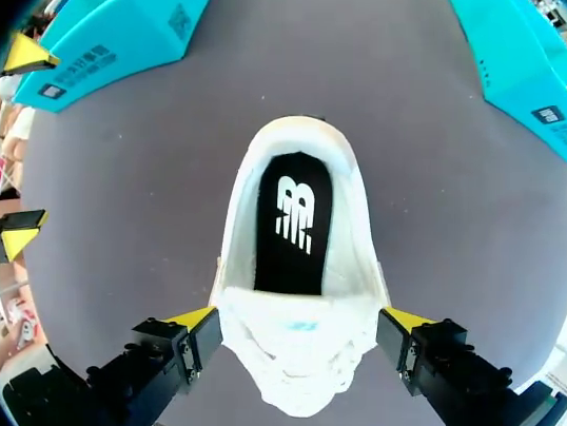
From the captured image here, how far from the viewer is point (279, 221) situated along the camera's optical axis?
0.564 feet

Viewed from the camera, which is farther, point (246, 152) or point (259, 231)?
point (246, 152)

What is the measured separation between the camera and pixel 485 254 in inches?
7.77

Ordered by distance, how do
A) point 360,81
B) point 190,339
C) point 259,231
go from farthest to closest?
point 360,81 → point 259,231 → point 190,339

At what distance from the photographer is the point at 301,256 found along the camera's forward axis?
0.566ft

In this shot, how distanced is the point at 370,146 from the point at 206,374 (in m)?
0.350

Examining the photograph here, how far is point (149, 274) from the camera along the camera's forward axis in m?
0.229

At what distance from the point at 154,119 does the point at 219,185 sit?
4.97 inches

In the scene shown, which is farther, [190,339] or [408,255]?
[408,255]

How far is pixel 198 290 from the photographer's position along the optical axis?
225 mm

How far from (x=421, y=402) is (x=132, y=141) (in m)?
0.582

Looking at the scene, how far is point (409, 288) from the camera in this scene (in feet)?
0.682

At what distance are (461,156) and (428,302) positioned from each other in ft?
0.591

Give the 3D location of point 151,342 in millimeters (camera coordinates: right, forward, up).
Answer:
(-49, 59, -44)

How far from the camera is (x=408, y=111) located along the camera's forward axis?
7.79 inches

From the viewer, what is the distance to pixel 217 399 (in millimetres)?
235

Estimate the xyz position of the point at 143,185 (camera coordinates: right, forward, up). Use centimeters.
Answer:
(-16.5, 22.3, 3.6)

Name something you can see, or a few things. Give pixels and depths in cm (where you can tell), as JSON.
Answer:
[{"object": "shoe", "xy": [297, 350]}, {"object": "dark insole", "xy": [291, 224], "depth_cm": 17.1}]
